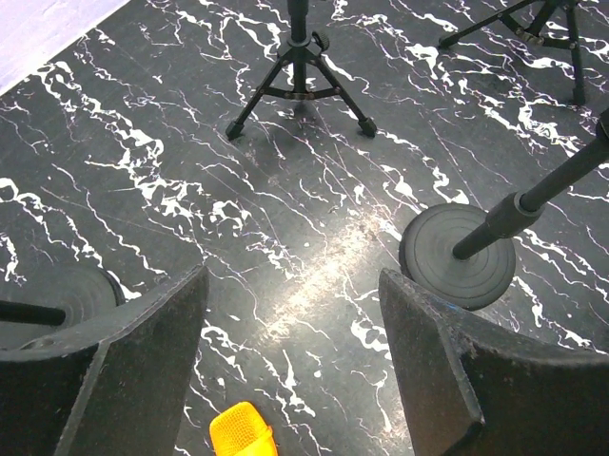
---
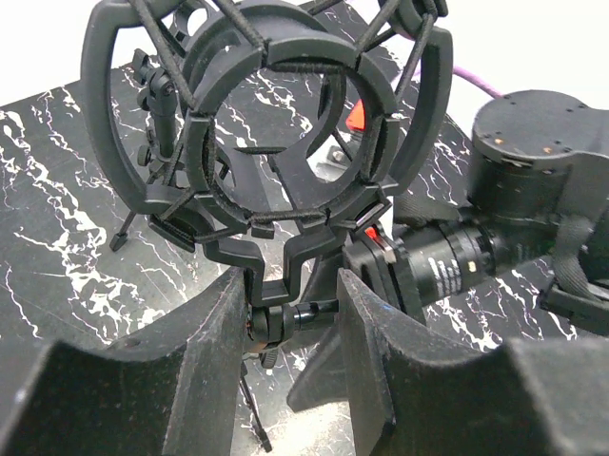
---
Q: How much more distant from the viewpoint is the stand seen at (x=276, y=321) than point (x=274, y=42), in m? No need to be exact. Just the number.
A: 0.07
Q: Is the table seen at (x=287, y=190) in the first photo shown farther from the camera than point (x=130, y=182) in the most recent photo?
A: Yes
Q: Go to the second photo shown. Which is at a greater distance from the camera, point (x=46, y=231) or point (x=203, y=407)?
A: point (x=46, y=231)
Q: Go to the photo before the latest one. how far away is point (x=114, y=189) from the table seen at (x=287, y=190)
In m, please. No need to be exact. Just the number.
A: 0.19
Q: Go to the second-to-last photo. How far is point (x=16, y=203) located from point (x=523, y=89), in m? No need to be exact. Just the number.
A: 0.60
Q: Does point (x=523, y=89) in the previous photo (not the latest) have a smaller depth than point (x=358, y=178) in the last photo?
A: No
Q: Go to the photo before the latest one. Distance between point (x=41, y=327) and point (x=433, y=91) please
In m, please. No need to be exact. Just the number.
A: 0.49
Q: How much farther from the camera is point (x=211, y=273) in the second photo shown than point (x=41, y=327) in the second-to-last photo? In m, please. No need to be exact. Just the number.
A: 0.09
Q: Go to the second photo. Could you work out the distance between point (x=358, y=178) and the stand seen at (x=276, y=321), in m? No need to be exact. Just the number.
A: 0.07
